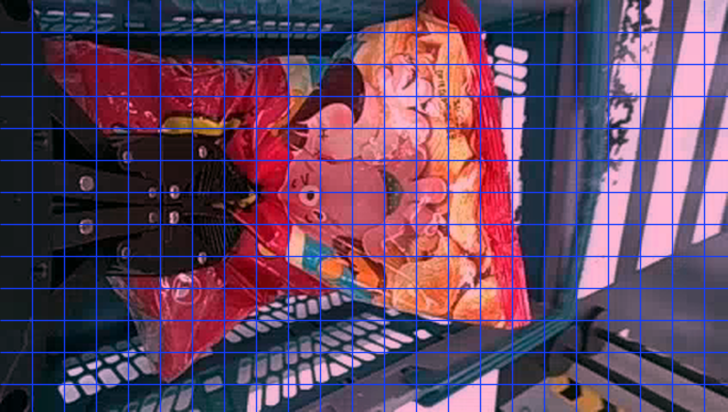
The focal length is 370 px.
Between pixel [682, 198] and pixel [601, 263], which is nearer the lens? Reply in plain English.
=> Between pixel [601, 263] and pixel [682, 198], the one more in the foreground is pixel [601, 263].
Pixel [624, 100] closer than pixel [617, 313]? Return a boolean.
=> true
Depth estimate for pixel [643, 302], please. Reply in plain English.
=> The depth of pixel [643, 302] is 2.74 meters.
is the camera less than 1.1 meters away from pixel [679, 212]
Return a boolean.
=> false
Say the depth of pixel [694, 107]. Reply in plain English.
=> The camera sees pixel [694, 107] at a depth of 2.46 meters.
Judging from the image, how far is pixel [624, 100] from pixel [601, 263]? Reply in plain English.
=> A straight line from pixel [624, 100] to pixel [601, 263] would be 0.96 meters long.
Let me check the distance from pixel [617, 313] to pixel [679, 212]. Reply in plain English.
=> The straight-line distance between pixel [617, 313] and pixel [679, 212] is 0.93 meters.
